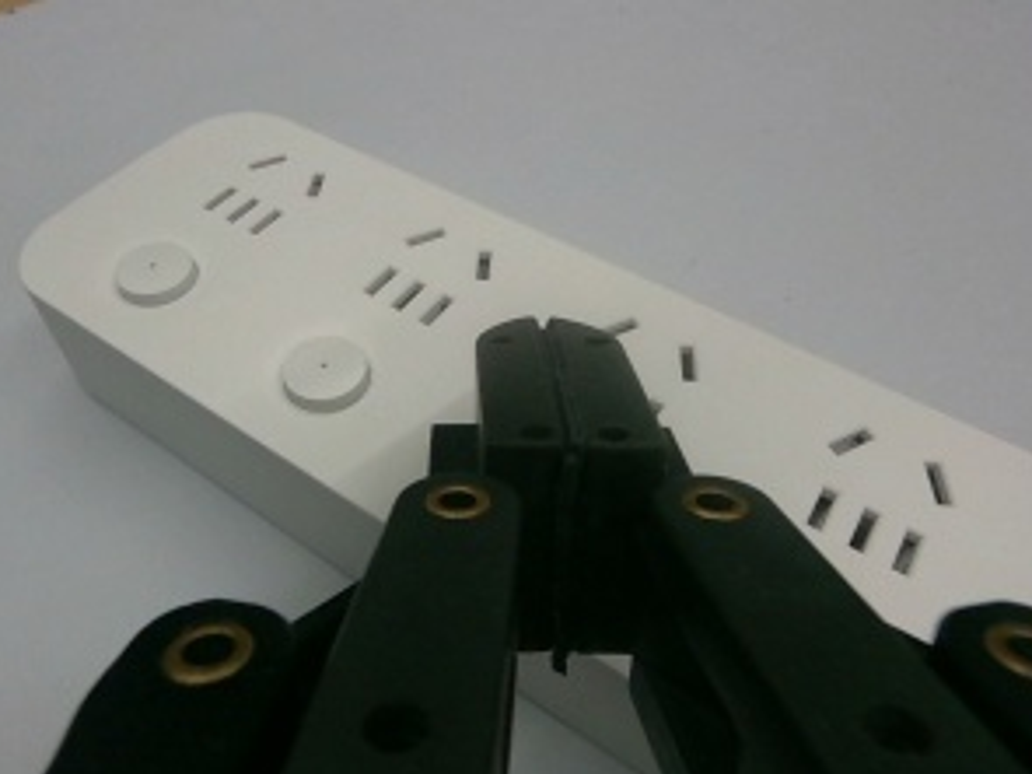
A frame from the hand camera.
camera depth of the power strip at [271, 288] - 0.14 m
